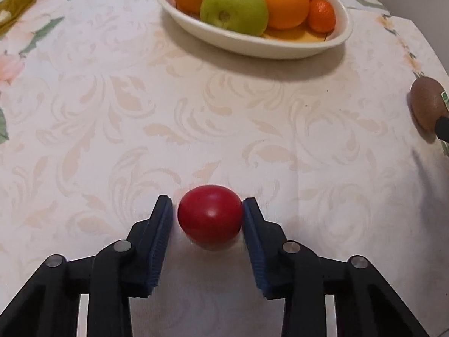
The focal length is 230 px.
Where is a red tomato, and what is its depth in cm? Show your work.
Pixel: (210, 211)
Edges: (181, 200), (239, 230)
Size in pixels = sqrt((239 - 181)^2 + (230 - 200)^2) = 65 px
Actual size ≈ 3.2 cm
Depth = focal length * actual size / size in pixels = 230 * 3.2 / 65 = 11.3 cm
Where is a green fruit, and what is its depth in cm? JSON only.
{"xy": [235, 6], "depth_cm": 14.6}
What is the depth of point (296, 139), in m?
0.152
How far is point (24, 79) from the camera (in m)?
0.171
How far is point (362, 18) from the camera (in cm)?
25.2
